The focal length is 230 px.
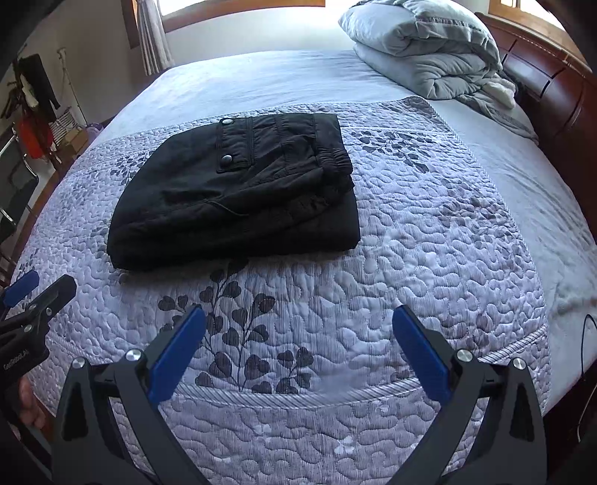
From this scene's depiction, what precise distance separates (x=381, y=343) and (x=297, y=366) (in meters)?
0.094

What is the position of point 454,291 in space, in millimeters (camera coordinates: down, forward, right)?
(58, 251, 202)

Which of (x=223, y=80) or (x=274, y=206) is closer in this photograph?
(x=274, y=206)

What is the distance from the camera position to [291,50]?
0.947 metres

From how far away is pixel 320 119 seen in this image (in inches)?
11.83

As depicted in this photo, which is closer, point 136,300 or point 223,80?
point 136,300

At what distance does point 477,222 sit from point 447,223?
7.2cm

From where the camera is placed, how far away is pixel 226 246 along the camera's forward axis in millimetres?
251

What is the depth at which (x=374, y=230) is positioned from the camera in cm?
30.5

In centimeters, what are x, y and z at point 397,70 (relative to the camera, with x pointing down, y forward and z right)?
(-66.2, 61.3, 35.9)

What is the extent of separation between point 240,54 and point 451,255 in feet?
4.797

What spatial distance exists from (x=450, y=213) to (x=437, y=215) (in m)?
0.033

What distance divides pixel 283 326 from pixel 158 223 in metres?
0.190

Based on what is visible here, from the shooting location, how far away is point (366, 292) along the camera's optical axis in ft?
0.864

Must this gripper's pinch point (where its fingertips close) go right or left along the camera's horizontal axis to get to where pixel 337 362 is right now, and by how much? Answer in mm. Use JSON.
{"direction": "right", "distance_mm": 37}

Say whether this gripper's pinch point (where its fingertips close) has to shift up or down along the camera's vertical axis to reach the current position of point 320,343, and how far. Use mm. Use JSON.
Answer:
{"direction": "down", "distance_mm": 69}

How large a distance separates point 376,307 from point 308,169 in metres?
0.178

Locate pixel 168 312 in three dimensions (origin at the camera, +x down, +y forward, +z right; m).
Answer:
(0.082, 0.246, -0.168)

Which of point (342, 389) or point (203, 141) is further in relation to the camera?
point (203, 141)

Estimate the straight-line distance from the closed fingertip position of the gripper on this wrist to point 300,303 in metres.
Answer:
0.132

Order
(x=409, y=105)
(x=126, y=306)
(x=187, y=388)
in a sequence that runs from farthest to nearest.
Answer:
(x=409, y=105)
(x=126, y=306)
(x=187, y=388)

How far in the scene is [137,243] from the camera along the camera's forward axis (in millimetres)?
233

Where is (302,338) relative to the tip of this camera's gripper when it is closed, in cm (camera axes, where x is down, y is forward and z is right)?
(6.4, 10.9, 0.0)

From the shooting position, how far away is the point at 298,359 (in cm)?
22.4

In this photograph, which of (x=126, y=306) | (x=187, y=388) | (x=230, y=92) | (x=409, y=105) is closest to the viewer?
(x=187, y=388)

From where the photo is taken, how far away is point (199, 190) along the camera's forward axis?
10.00 inches

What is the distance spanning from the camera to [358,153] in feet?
1.345
